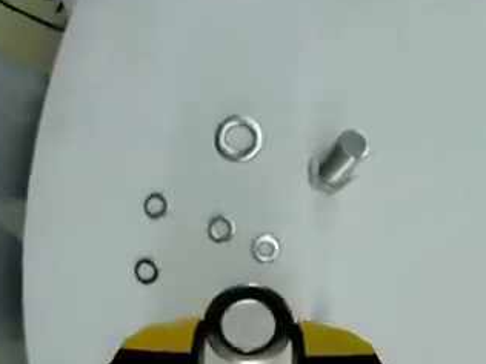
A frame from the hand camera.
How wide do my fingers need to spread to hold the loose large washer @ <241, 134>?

0.035m.

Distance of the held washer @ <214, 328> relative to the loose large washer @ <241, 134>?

0.152m.

